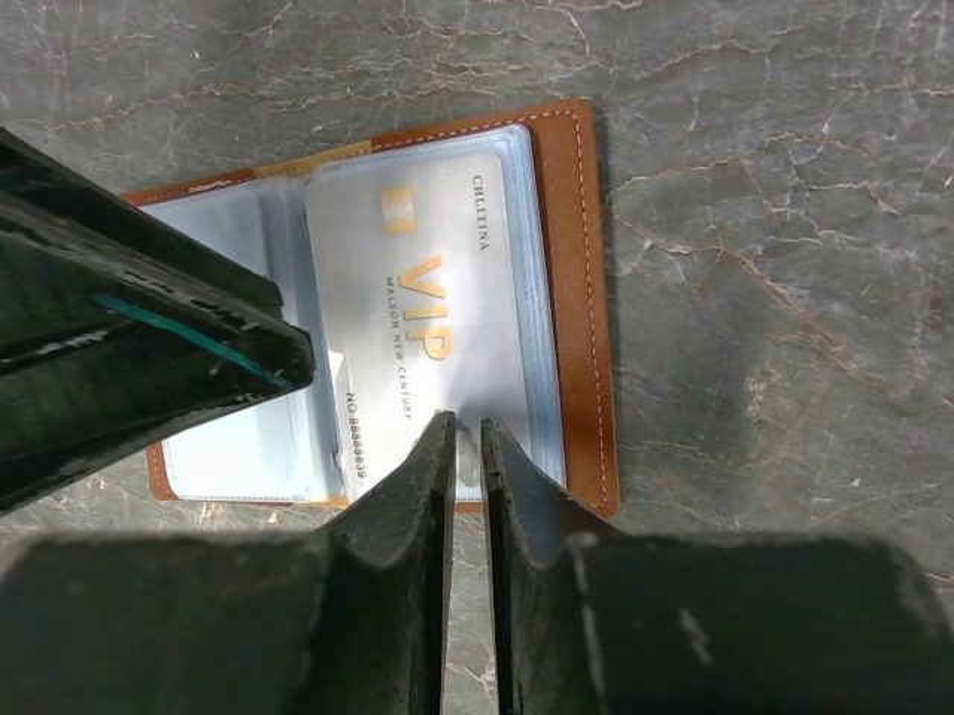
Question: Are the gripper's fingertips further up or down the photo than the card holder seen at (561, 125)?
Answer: down

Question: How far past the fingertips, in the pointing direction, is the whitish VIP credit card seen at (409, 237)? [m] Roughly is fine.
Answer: 0.04

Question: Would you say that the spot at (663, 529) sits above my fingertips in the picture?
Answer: no

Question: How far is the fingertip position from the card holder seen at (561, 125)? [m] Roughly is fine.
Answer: 0.08

